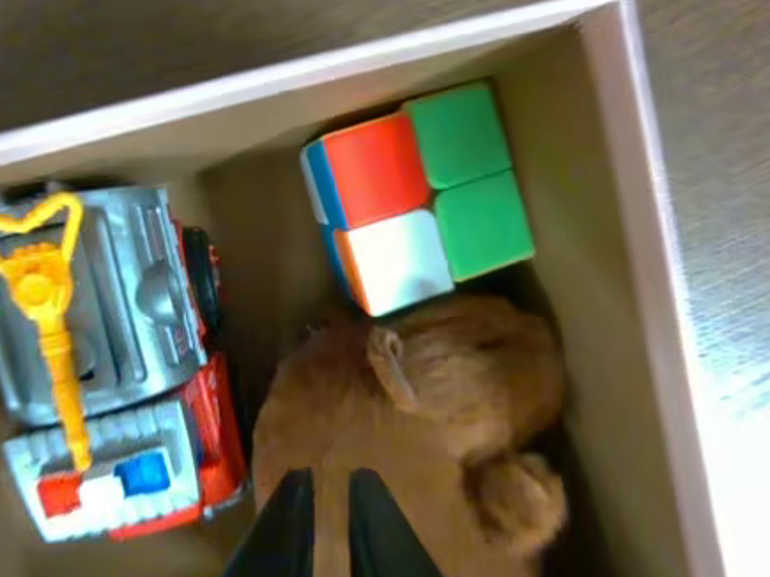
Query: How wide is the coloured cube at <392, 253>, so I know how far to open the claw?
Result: 2.6 cm
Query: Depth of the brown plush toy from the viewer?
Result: 14.4 cm
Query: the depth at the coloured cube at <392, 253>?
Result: 15.2 cm
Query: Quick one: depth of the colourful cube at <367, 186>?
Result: 14.9 cm
